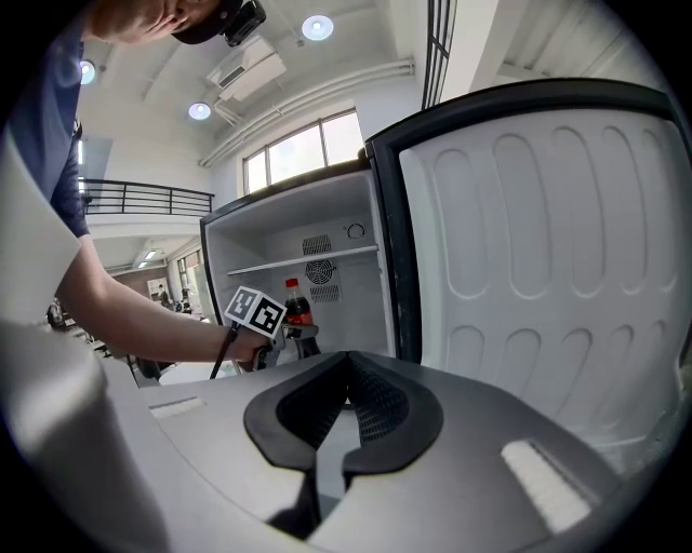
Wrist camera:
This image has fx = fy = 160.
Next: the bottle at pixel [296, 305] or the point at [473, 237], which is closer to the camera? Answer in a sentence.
The point at [473, 237] sits closer.
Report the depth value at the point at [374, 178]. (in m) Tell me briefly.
About 0.182 m from the camera.
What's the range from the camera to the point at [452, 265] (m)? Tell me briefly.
Estimated at 0.147 m.
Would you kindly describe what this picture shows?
A wrist or gripper camera's fisheye view shows a person reaching with a hand-held device toward a bottle with a red cap in an open refrigerator, inside a bright room with high ceilings.
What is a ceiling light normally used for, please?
It is used to light up a room.
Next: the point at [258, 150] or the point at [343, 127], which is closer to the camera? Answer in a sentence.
It's the point at [343, 127].
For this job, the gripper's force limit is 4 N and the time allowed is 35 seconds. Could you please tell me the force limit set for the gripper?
4 N
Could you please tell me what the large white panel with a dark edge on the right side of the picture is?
An open fridge door
